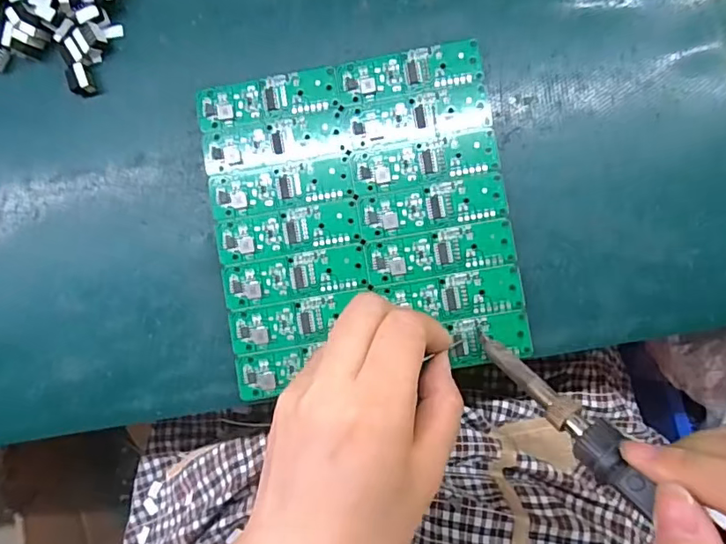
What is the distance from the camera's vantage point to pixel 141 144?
27.1cm

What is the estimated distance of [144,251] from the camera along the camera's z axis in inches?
10.60

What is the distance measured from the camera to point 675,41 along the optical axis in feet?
0.82

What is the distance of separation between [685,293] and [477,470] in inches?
7.05

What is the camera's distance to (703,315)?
247 millimetres

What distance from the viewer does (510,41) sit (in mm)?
256

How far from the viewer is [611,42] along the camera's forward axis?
0.828 ft

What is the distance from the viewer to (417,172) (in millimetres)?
247

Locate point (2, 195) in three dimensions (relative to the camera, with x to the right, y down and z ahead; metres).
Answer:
(-0.188, -0.040, 0.276)

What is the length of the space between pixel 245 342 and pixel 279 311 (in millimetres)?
22

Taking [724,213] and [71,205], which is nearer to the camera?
[724,213]

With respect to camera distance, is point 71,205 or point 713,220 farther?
point 71,205

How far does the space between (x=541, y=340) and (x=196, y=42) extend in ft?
0.74

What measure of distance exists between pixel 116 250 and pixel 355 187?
0.13 m

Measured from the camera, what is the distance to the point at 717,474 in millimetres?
159

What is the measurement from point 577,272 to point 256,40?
0.648 ft

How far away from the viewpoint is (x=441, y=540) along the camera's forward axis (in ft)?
0.96

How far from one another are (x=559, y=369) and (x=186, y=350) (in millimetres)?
251

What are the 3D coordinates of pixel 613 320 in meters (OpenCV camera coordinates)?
(0.120, 0.023, 0.250)

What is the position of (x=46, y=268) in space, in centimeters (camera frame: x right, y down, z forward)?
(-16.3, -0.2, 27.2)
